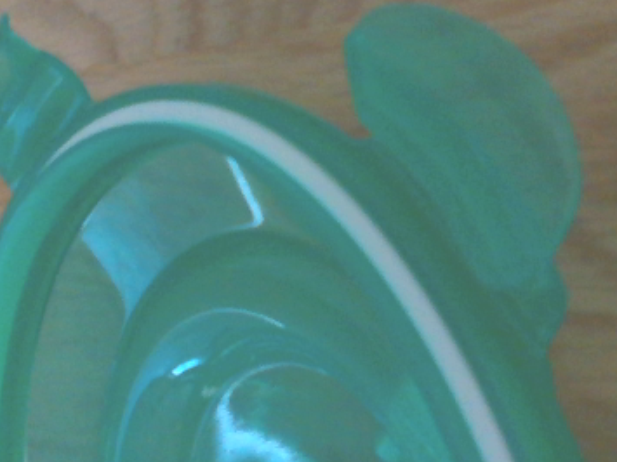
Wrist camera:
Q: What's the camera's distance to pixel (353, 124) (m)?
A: approx. 0.186 m
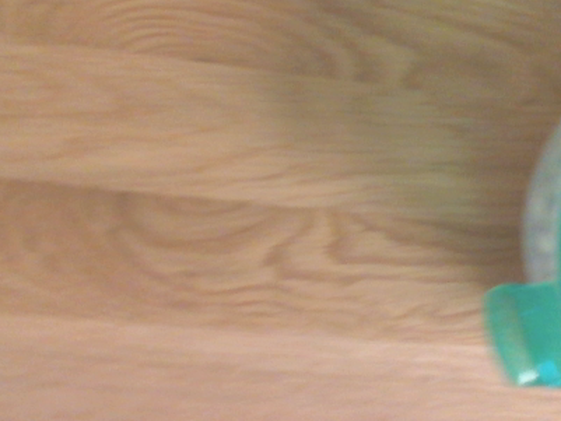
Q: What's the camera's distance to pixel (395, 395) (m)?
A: approx. 0.347 m
